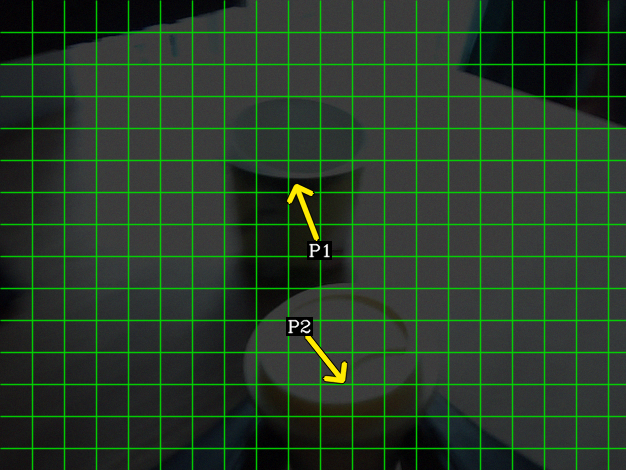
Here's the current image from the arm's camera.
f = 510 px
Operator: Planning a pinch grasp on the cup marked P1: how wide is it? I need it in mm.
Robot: 63
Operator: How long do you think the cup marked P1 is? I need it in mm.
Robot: 100
